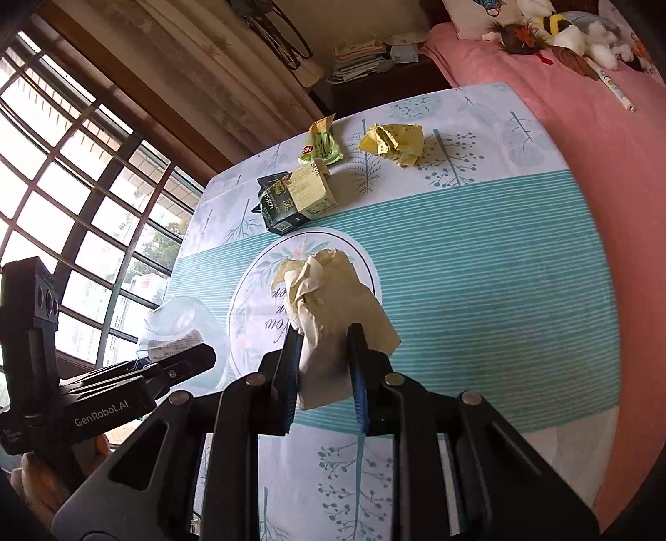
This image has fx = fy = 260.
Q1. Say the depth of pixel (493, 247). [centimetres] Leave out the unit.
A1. 19.9

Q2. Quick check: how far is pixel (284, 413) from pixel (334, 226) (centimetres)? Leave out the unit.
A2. 25.2

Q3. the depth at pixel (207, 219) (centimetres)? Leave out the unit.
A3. 49.5

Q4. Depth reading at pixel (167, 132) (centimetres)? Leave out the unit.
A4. 67.7

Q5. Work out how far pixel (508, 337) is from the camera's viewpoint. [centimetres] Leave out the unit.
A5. 16.2

